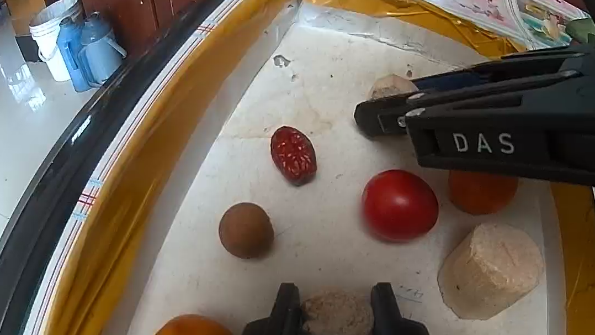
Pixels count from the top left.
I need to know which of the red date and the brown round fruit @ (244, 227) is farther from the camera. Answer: the red date
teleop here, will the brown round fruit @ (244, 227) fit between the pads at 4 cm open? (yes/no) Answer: yes
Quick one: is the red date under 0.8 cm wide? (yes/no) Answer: no
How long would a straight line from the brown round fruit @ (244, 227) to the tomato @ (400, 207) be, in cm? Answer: 6.0 cm
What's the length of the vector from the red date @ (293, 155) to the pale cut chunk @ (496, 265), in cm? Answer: 9.5 cm
